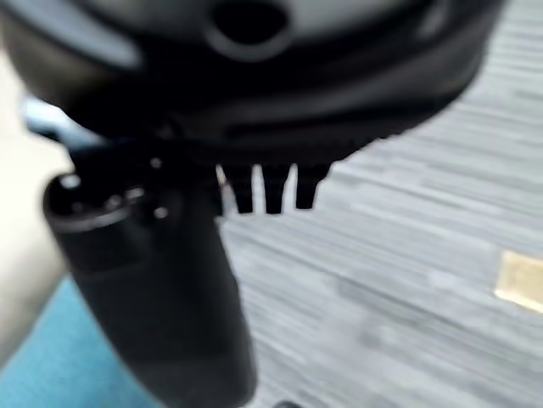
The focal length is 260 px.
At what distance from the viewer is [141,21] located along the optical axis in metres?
0.043

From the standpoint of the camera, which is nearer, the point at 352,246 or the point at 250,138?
the point at 250,138

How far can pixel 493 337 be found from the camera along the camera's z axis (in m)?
0.525

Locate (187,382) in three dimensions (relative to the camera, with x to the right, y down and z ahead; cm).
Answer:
(-3.5, 7.2, 10.9)

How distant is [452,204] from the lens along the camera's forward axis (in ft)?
2.216

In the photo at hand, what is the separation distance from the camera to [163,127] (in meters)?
0.062

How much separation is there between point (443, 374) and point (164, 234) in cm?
66.3

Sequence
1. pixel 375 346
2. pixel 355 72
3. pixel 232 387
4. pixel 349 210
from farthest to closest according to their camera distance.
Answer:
pixel 349 210, pixel 375 346, pixel 232 387, pixel 355 72

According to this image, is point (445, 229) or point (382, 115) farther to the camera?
point (445, 229)

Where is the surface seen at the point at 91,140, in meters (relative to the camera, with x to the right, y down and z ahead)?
(-0.047, -0.019, 0.067)

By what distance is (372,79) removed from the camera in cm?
5.6

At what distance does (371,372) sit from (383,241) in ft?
0.992

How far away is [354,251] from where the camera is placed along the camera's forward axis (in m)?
0.674

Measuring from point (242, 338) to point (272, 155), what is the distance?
0.307ft

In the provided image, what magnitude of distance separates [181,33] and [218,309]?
9.6 cm

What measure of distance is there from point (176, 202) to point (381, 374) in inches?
24.69

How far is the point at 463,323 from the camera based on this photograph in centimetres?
54.9

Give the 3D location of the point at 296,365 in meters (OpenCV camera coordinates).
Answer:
(0.058, 0.344, 0.580)

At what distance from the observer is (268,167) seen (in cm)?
10.3

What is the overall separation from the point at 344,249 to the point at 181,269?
0.640 metres

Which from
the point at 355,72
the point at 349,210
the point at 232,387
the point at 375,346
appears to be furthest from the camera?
the point at 349,210

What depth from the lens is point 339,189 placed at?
0.759m

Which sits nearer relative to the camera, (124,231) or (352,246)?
(124,231)
